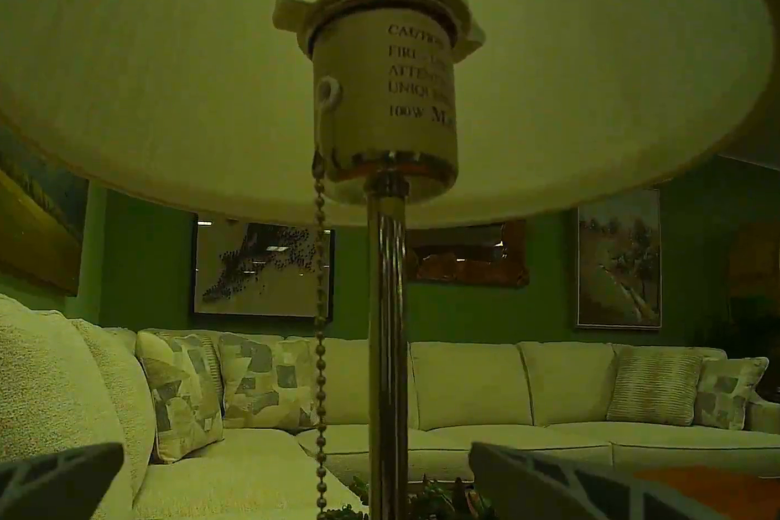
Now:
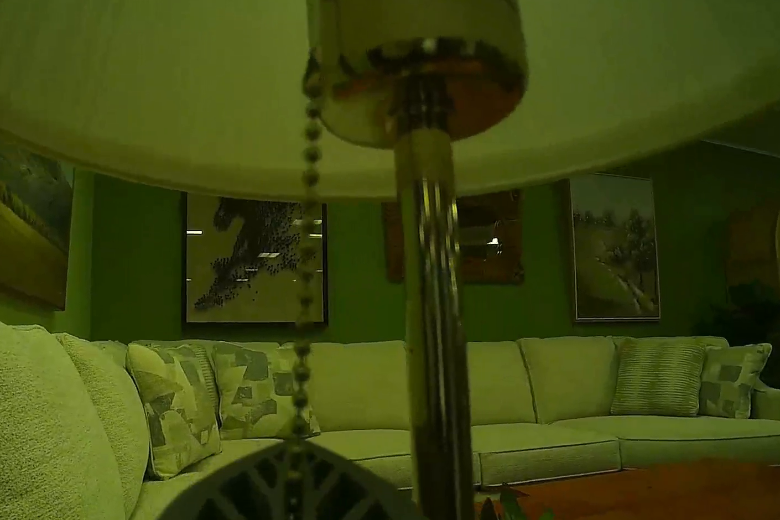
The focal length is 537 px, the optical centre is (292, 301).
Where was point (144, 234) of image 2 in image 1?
[156, 224]
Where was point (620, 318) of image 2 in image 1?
[622, 326]
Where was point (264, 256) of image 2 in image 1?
[272, 250]
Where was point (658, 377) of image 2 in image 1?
[655, 385]
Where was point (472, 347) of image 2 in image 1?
[472, 348]
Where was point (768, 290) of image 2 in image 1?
[770, 305]
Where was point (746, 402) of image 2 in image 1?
[740, 414]
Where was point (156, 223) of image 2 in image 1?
[168, 214]
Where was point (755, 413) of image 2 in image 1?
[748, 425]
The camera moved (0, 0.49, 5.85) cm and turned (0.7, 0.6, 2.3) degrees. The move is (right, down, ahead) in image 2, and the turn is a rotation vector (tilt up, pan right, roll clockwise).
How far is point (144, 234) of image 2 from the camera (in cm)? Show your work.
In image 1: (156, 224)
Lens distortion: small
Without the rotation = (156, 224) rotated by (-0.7, -0.6, -2.3) degrees = (147, 236)
Disparity in x = 147 - 144 = 3 px, too small to triangulate
Depth by eye: about 269.7 cm
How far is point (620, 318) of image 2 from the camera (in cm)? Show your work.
In image 1: (622, 326)
Lens distortion: too large to triangulate
Depth by eye: about 323.4 cm
